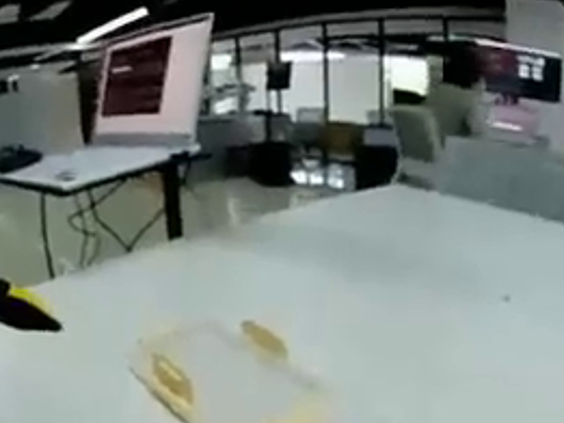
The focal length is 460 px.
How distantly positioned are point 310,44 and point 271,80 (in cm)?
78.8

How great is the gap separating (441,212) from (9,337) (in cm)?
88.7

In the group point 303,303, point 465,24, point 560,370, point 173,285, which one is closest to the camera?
point 560,370

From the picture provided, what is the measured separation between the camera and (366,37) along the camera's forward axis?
17.772 ft

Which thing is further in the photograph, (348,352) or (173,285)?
(173,285)

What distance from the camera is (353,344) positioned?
43.4 centimetres

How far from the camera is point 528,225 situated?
3.107 ft

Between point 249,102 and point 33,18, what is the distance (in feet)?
9.687

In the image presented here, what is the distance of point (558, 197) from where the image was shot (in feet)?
4.258

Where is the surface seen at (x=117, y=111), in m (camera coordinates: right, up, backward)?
(-0.332, 0.225, -0.911)

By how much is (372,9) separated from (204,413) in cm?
575.0

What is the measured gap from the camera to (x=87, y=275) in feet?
2.020

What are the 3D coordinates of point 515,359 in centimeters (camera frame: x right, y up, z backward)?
(24.2, -13.3, -40.7)

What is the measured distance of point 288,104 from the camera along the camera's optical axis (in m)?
5.537

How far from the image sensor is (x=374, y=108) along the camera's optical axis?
17.866ft

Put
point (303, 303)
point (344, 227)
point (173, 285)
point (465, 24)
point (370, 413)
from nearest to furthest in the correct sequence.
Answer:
1. point (370, 413)
2. point (303, 303)
3. point (173, 285)
4. point (344, 227)
5. point (465, 24)

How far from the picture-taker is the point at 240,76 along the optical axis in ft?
18.486

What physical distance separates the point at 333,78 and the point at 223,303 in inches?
211.26

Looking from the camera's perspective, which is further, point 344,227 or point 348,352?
point 344,227

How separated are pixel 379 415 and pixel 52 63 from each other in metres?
5.838

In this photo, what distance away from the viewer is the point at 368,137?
16.178 feet

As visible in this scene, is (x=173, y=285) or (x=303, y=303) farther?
(x=173, y=285)

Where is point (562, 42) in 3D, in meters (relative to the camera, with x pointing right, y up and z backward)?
(2.939, 1.977, -3.950)
